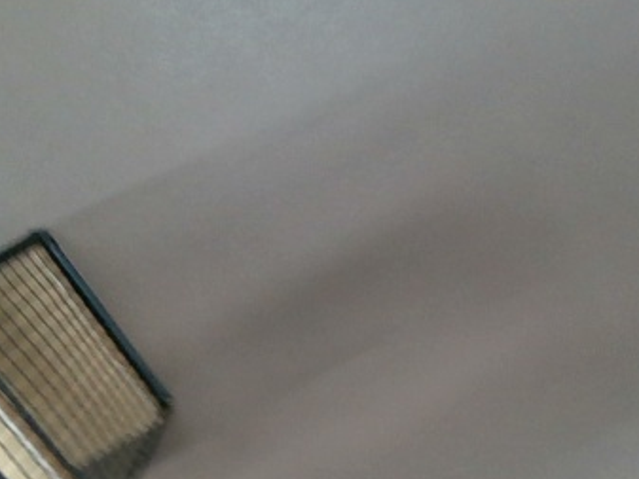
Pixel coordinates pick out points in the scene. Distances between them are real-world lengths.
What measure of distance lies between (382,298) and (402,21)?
183mm

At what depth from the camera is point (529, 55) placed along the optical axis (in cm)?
47.6

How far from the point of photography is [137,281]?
0.519m

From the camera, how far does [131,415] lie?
0.520 m

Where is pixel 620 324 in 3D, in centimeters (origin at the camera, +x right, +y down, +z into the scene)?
(21.8, 6.2, 52.0)

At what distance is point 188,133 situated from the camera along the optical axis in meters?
0.493

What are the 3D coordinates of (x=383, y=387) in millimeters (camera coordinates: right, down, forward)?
(48, 110, 536)

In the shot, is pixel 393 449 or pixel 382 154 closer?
pixel 382 154

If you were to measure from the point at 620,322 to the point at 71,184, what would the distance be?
15.61 inches

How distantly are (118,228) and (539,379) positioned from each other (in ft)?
1.053

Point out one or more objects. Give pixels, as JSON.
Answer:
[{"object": "wood-topped wire rack", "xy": [14, 360]}]

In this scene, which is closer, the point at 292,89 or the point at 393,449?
the point at 292,89

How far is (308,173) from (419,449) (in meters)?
0.227

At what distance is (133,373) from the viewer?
20.81 inches

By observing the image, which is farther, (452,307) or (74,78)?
(452,307)

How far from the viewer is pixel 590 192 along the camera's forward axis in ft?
1.628

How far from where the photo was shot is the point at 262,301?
521 millimetres

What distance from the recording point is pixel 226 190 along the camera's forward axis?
502mm
